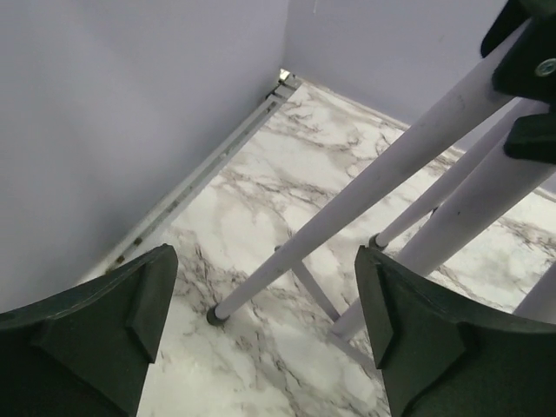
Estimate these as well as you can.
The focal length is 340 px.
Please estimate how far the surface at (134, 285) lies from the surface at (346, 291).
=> 283 mm
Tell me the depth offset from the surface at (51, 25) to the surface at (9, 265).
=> 58 mm
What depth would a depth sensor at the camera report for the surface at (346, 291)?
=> 358 mm
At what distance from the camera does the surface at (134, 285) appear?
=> 106 mm
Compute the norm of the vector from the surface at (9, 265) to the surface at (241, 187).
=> 235 mm
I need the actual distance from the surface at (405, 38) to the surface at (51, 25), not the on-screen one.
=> 400 mm
